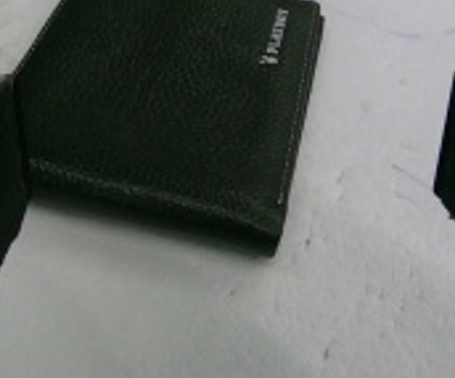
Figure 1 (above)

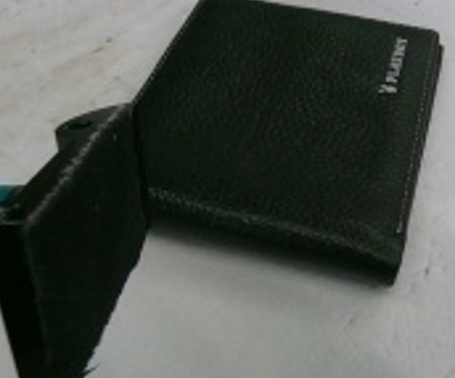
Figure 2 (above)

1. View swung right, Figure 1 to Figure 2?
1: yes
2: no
2
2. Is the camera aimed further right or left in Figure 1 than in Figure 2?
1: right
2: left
1
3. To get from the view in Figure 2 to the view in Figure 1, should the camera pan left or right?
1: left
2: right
2
